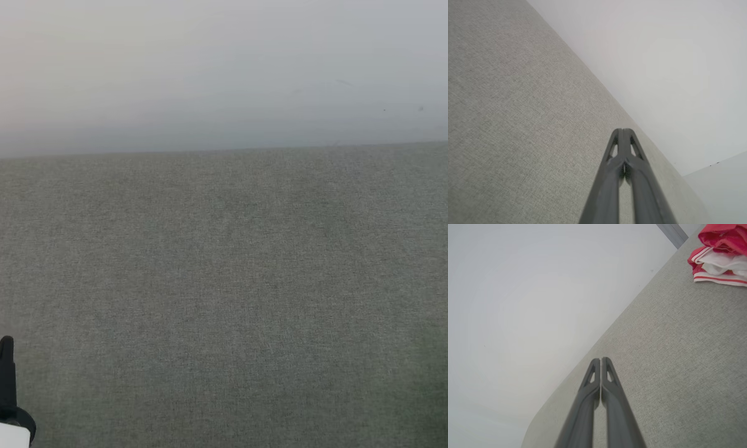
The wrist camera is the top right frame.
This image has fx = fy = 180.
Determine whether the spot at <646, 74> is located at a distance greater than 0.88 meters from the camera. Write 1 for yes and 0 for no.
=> 0
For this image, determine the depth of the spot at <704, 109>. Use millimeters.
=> I'd estimate 613 millimeters.
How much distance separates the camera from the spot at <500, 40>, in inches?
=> Approximately 10.2 inches.
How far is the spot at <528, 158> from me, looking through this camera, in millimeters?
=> Depth: 200 millimeters.
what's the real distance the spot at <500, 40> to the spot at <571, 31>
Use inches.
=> About 13.7 inches apart.
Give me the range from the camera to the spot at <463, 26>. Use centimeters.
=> About 22.7 centimeters from the camera.
